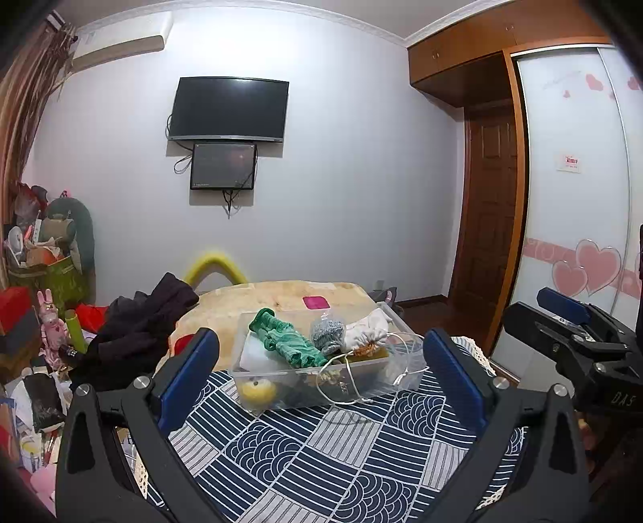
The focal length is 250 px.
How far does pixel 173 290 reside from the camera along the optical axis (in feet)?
2.536

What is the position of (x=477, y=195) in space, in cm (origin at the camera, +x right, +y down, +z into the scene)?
(142.9, -59.0, 189.8)

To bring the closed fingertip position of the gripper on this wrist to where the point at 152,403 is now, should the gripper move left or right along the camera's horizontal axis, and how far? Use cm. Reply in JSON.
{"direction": "left", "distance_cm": 5.6}

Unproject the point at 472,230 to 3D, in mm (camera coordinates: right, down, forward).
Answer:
(1400, -275, 1986)

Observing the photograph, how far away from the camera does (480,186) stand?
1842 millimetres

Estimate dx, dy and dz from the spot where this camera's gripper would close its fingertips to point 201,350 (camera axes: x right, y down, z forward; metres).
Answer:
(-0.052, 0.004, -0.038)

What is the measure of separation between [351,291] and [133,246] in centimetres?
138.5

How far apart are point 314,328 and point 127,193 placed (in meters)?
1.563

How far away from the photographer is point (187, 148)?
1255 millimetres

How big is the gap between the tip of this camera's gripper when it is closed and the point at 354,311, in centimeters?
31.4

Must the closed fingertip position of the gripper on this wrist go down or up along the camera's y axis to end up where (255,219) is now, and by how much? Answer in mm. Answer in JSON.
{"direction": "up", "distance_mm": 297}

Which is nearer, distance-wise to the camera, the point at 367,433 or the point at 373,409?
the point at 367,433

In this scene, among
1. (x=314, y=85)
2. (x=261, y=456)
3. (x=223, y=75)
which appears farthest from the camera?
(x=314, y=85)

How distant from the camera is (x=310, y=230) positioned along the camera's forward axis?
169.1 centimetres

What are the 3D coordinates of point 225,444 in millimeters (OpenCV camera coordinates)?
(-117, 224, 220)

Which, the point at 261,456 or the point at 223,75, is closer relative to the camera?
the point at 261,456

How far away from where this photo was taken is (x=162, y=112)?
1116 mm

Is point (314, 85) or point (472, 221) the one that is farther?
point (472, 221)

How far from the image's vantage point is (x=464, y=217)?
2.065 metres

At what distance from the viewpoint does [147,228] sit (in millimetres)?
1275

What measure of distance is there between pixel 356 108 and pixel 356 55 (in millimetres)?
510

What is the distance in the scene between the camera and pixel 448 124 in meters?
1.910

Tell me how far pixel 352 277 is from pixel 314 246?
1.349 feet

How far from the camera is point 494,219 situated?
1.731m

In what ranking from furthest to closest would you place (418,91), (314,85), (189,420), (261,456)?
1. (418,91)
2. (314,85)
3. (189,420)
4. (261,456)

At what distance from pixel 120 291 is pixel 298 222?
1.366 meters

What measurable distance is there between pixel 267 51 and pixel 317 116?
637mm
